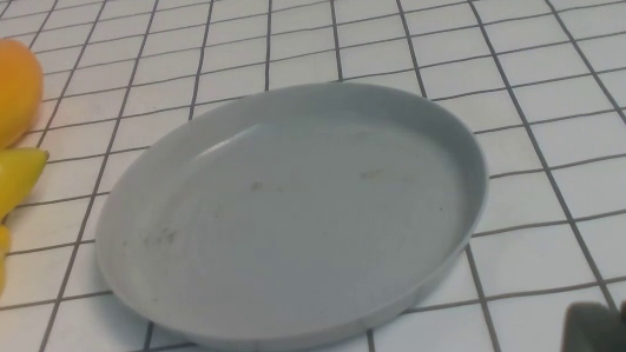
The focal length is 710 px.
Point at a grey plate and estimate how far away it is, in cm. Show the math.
Position in the image: (289, 212)
Endpoints: (98, 262), (487, 175)
Span in pixels = √((487 - 98)² + (262 - 175)²) = 399 px
Physical span ≈ 18.6 cm
Distance = focal length · physical span / span in pixels = 710 · 18.6 / 399 = 33.1 cm
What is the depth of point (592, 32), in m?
0.45
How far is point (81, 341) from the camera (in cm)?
32.0
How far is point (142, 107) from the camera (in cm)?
47.1
